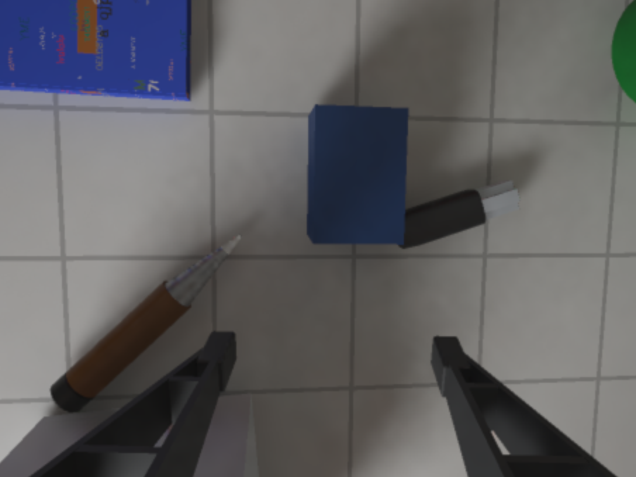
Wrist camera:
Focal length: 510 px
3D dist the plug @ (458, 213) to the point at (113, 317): 5.4 inches
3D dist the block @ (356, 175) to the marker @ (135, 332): 3.8 inches
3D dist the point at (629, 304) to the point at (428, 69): 5.2 inches
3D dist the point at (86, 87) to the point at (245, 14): 2.4 inches
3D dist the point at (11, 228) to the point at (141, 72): 2.9 inches
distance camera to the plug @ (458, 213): 7.4 inches
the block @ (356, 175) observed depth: 6.5 inches
